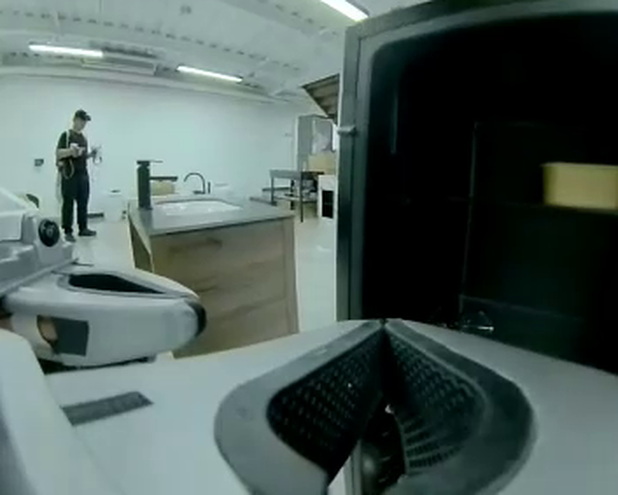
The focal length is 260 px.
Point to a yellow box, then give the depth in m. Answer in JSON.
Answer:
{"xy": [587, 184], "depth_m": 0.177}

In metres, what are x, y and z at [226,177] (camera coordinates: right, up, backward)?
(-1.830, 1.450, -5.734)

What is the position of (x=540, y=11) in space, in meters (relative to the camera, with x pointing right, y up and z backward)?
(0.147, 0.156, -0.084)

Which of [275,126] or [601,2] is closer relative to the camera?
[601,2]

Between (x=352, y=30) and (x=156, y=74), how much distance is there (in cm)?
638.3

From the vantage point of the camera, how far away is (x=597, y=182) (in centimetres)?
16.6

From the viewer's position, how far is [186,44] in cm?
368.6

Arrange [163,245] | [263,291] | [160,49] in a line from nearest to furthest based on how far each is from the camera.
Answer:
[163,245] < [263,291] < [160,49]

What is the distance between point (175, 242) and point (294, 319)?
0.569 meters

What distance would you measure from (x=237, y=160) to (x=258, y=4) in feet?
11.537

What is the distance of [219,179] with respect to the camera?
5704 millimetres

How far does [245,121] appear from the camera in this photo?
5.495 m

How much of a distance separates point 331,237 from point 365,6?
2977 mm

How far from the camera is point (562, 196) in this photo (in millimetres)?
207

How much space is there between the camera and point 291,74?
14.753 ft

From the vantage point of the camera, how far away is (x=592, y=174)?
0.549ft

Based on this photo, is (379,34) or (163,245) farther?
(163,245)

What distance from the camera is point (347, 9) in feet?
6.458
